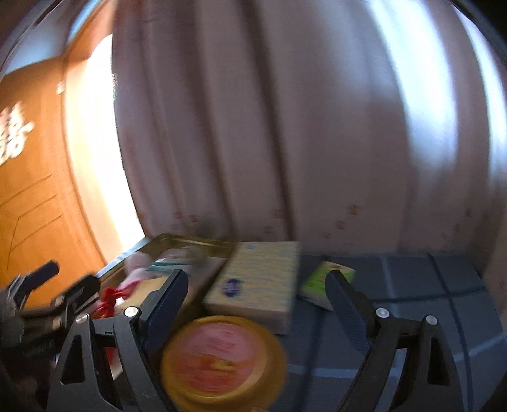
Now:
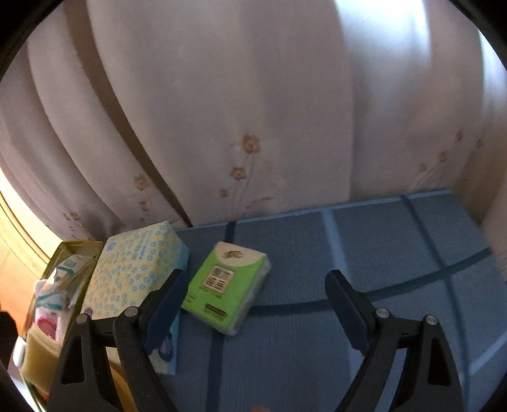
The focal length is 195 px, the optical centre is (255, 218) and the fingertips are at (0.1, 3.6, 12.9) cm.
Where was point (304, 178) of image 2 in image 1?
[375, 234]
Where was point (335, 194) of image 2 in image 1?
[389, 247]
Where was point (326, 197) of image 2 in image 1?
[382, 248]
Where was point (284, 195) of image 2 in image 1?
[360, 243]
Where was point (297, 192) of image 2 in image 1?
[369, 242]
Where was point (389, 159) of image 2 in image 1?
[423, 229]
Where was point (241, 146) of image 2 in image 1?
[348, 210]
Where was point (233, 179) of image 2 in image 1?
[336, 228]
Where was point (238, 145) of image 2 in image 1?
[347, 209]
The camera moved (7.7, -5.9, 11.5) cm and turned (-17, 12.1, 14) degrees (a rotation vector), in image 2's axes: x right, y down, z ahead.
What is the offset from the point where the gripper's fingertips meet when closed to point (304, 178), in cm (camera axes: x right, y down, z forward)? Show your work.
Same point in image 1: (375, 234)
Lens distortion: large, but it has little effect on this depth
Without the rotation = (375, 234) rotated by (17, -12.1, -14) degrees = (321, 154)
Shift in y = 154 - 178 = -24 px
Pixels from centre = 154 - 218 = -64 px
Depth = (focal length × move down - pixels from centre × move ahead) / shift = (195 × (-5.9) - (-64) × 11.5) / (-24) = (-1150.5 - (-736)) / (-24) = -414.5 / (-24) = 17.3 cm
Right of the camera ≈ 4.5 cm
Down from the camera ≈ -3.7 cm
Offset = (right, down, depth) - fingertips = (4.5, -3.7, 17.3) - (0.1, 3.6, 12.9) = (4.4, -7.3, 4.4) cm
If I closed now, would that point be between the fingertips? no
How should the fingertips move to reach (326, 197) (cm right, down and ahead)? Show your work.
Same point in image 1: (382, 248)
Lens distortion: large, but it has little effect on this depth
Without the rotation = (382, 248) rotated by (17, -12.1, -14) degrees = (328, 166)
Shift in y = 166 - 197 = -31 px
Pixels from centre = 166 - 218 = -52 px
Depth = (focal length × move down - pixels from centre × move ahead) / shift = (195 × (-5.9) - (-52) × 11.5) / (-31) = (-1150.5 - (-598)) / (-31) = -552.5 / (-31) = 17.8 cm
Right of the camera ≈ 6.8 cm
Down from the camera ≈ -2.0 cm
Offset = (right, down, depth) - fingertips = (6.8, -2.0, 17.8) - (0.1, 3.6, 12.9) = (6.7, -5.6, 4.9) cm
If I closed now, would that point be between the fingertips? no
